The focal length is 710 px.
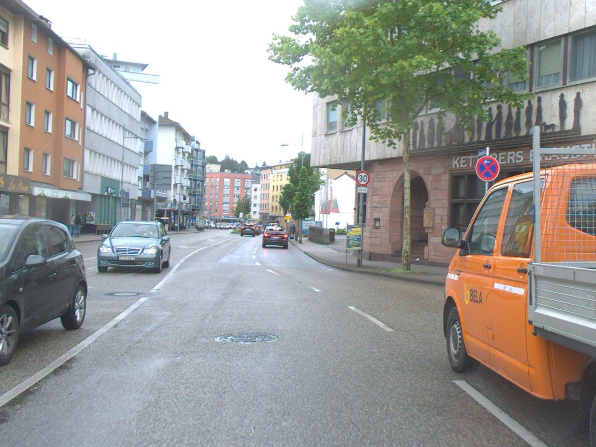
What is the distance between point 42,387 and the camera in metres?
6.44

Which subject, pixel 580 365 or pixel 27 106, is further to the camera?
pixel 27 106

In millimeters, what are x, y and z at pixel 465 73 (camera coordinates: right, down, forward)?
(5411, -4621, 22570)

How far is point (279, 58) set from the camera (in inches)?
947

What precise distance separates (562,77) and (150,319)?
16593 millimetres

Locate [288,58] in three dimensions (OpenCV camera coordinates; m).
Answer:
(-0.30, -5.21, 23.56)

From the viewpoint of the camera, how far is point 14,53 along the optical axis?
139 ft

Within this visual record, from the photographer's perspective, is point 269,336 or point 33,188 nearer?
point 269,336

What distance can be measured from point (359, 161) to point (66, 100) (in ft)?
86.1

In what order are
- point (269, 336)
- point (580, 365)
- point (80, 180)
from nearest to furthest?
point (580, 365)
point (269, 336)
point (80, 180)

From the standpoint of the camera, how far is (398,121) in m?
25.8

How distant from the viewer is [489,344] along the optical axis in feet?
20.3

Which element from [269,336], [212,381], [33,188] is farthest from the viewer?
[33,188]

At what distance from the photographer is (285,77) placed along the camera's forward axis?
24.1 meters

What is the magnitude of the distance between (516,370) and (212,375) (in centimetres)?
304

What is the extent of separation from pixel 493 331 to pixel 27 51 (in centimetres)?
4393

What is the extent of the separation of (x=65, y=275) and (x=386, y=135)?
18673 mm

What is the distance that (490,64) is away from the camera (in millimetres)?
21427

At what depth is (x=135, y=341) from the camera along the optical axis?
350 inches

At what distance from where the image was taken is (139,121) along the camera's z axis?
267 ft

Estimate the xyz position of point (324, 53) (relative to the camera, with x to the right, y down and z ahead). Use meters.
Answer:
(0.75, -4.53, 19.90)

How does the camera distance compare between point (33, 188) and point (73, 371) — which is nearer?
point (73, 371)

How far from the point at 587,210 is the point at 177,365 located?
456cm
